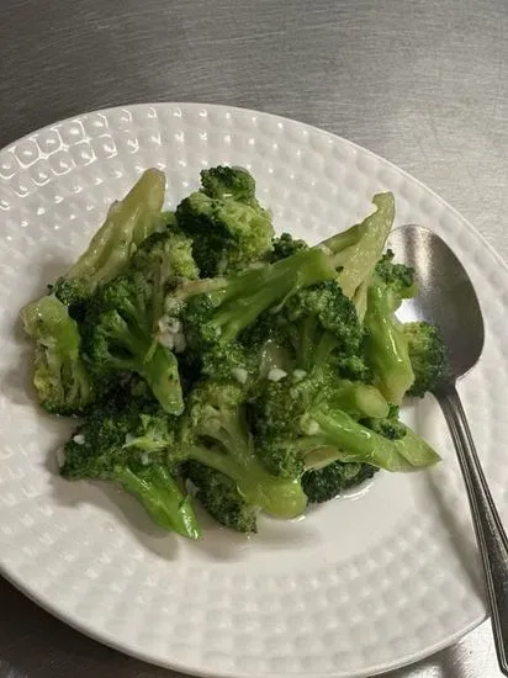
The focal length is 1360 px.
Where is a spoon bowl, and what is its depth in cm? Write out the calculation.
Location: (442, 295)
Opposite edges: (409, 226), (474, 365)
Size in the image = √((474 − 409)² + (365 − 226)²) = 153 px
True size ≈ 6.9 cm
Distance from the camera = focal length × true size ÷ size in the image = 1360 × 6.9 ÷ 153 = 61.3 cm
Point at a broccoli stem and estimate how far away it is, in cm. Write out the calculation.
Location: (260, 290)
Opposite edges: (176, 297), (328, 261)
Size in the image = √((328 − 176)² + (297 − 261)²) = 156 px
True size ≈ 6.0 cm
Distance from the camera = focal length × true size ÷ size in the image = 1360 × 6.0 ÷ 156 = 52.3 cm
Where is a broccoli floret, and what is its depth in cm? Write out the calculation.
Location: (329, 428)
Opposite edges: (253, 413), (433, 450)
Size in the image = √((433 − 253)² + (450 − 413)²) = 184 px
True size ≈ 7.0 cm
Distance from the camera = focal length × true size ÷ size in the image = 1360 × 7.0 ÷ 184 = 51.7 cm
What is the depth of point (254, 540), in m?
0.520
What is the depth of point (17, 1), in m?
0.716
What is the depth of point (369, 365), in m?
0.548
